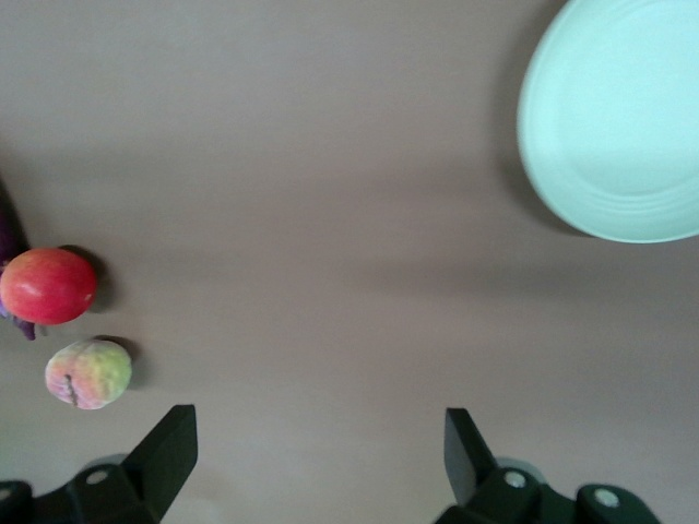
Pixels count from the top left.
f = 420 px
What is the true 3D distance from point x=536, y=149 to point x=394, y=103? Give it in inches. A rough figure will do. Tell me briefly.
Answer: distance from point x=536, y=149 to point x=394, y=103 is roughly 5 in
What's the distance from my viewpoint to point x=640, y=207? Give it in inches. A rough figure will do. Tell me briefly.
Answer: The camera is separated from point x=640, y=207 by 14 in.
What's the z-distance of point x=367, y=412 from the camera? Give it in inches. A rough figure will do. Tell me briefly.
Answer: The camera is separated from point x=367, y=412 by 20 in.
